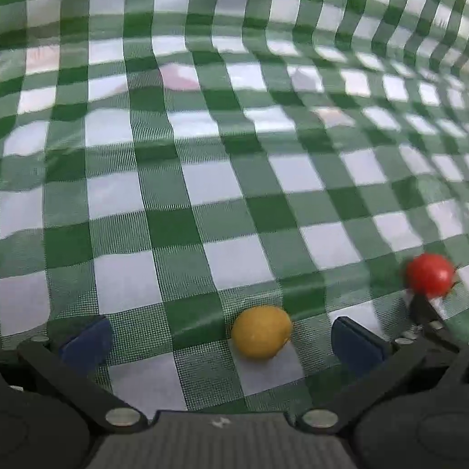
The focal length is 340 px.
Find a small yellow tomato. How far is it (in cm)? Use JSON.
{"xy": [261, 331], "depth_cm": 15.2}
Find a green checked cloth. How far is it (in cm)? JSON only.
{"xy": [187, 163], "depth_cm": 21.6}
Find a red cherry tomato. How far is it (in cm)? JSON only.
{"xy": [429, 274], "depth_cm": 18.4}
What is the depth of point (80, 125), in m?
0.216
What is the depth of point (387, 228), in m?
0.218
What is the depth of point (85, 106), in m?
0.228
